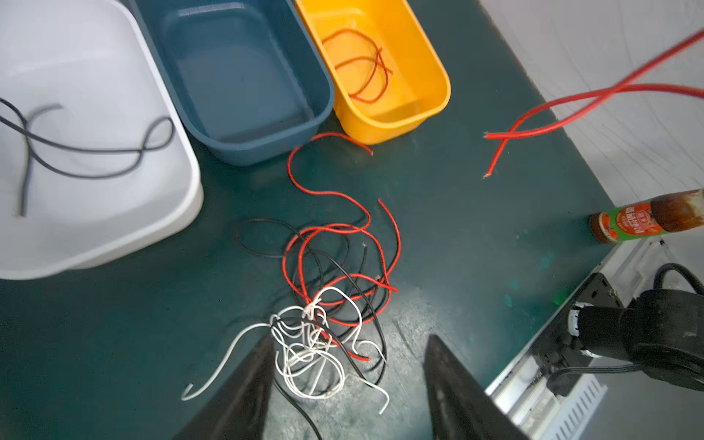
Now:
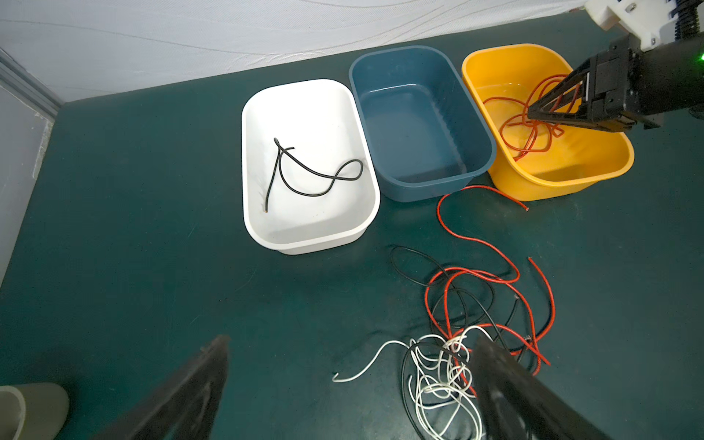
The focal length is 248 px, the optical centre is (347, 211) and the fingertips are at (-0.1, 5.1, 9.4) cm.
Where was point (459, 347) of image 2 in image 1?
[316, 310]
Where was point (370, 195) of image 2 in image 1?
[187, 166]
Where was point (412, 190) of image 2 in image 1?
[248, 151]
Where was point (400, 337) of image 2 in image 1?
[263, 317]
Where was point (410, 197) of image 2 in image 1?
[253, 157]
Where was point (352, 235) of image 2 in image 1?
[177, 221]
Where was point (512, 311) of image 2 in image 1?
[363, 258]
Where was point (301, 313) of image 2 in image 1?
[128, 334]
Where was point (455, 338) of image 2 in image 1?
[312, 303]
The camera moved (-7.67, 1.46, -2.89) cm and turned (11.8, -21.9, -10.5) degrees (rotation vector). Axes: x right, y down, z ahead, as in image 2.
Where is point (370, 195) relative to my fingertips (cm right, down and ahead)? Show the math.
Same point in image 1: (187, 166)
Lens distortion: small
Without the rotation = (187, 166) rotated by (-11.8, 21.9, 10.5) degrees = (305, 205)
Disparity in x = 305 - 370 = -65 px
Pixels from centre = 305 - 347 = -42 px
Depth = (focal length * move right - pixels from centre * move ahead) / disparity = (248 * (-7.67) - (-42) * (-2.89)) / (-65) = (-1902.16 - 121.38) / (-65) = -2023.54 / (-65) = 31.1 cm
Right of the camera = (x - centre x) * depth / focal length = (370 - 347) * 31.1 / 248 = 2.9 cm
Down from the camera = (y - centre y) * depth / focal length = (195 - 211) * 31.1 / 248 = -2.0 cm
From the fingertips = (right, down, depth) - fingertips = (2.9, -2.0, 31.1) - (-0.1, 5.1, 9.4) = (3.0, -7.1, 21.7) cm
Would the fingertips close on that exact spot? no
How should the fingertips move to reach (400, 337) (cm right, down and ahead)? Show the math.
Same point in image 1: (263, 317)
Lens distortion: small
Without the rotation = (263, 317) rotated by (-11.8, 21.9, 10.5) degrees = (334, 364)
Disparity in x = 334 - 400 = -66 px
Pixels from centre = 334 - 347 = -13 px
Depth = (focal length * move right - pixels from centre * move ahead) / disparity = (248 * (-7.67) - (-13) * (-2.89)) / (-66) = (-1902.16 - 37.57) / (-66) = -1939.73 / (-66) = 29.4 cm
Right of the camera: about 6.3 cm
Down from the camera: about 14.1 cm
From the fingertips = (right, down, depth) - fingertips = (6.3, 14.1, 29.4) - (-0.1, 5.1, 9.4) = (6.4, 9.0, 20.0) cm
Would the fingertips close on that exact spot? no
